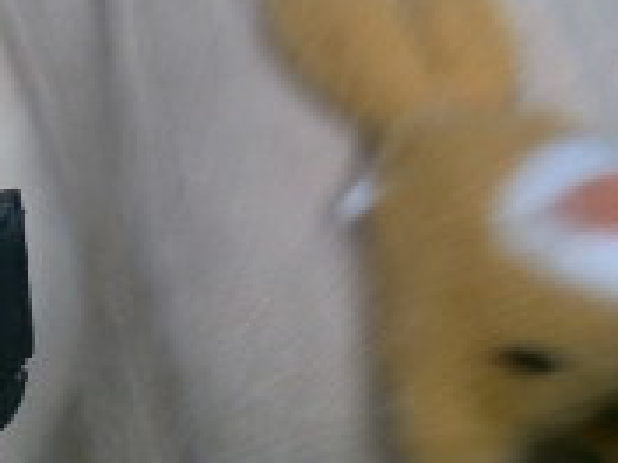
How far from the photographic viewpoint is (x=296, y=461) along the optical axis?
0.094m

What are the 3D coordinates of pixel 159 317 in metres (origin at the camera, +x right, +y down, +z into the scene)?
(-0.020, 0.011, 0.101)

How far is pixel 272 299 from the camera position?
0.101 metres

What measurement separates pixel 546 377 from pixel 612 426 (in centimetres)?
1.3

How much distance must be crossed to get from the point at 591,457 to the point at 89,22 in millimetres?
103

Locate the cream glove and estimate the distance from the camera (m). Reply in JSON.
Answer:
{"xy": [201, 345], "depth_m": 0.098}

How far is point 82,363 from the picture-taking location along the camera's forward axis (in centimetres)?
10.3

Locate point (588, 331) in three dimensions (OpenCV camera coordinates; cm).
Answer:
(3.3, 1.2, 9.2)

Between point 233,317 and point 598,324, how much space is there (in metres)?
0.044

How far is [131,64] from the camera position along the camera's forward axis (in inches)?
4.79

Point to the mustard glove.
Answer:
(430, 201)

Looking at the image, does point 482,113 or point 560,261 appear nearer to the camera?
point 560,261

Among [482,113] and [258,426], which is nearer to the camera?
[258,426]

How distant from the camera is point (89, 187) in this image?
0.115m

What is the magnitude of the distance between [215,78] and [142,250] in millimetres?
33

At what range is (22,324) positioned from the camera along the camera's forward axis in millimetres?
92

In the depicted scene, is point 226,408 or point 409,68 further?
point 409,68

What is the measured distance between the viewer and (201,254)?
0.343ft

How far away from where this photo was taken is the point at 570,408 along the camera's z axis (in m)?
0.097
